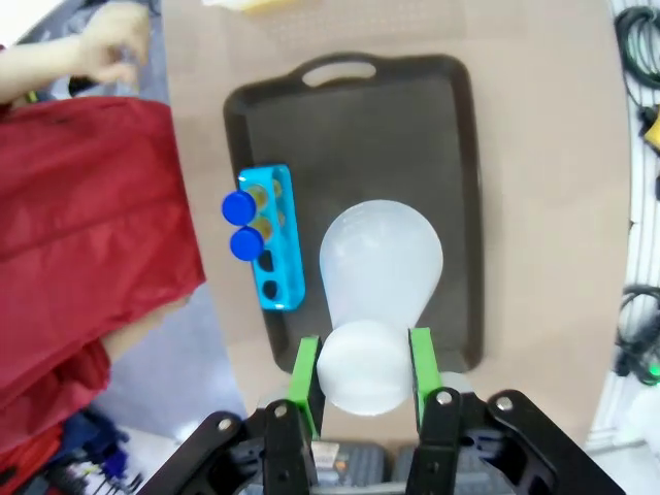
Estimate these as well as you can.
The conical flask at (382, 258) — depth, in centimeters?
19.8cm
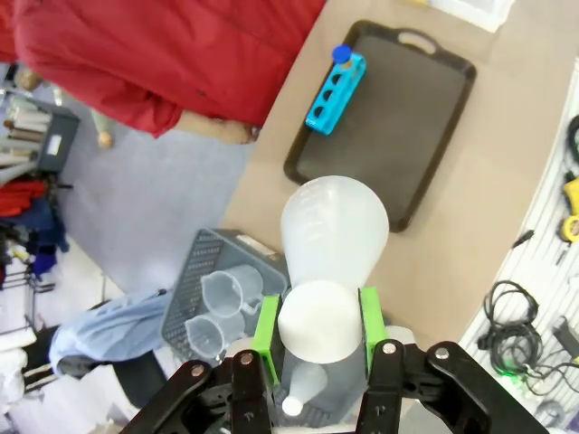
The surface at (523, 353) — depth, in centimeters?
64.2cm
